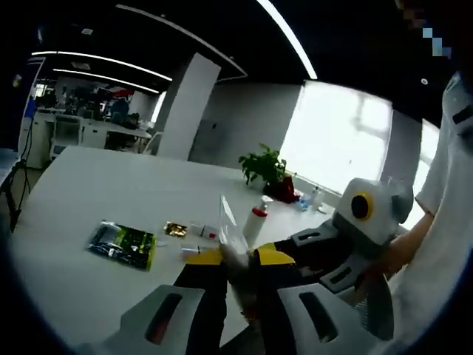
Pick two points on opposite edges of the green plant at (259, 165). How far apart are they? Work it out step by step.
Actual size ≈ 29.2 cm
Endpoints: (243, 172), (278, 159)
Size in pixels = sqrt((278 - 243)^2 + (172 - 159)^2) = 37 px
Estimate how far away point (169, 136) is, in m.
2.674
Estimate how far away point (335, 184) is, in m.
2.128
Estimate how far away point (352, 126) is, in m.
1.948
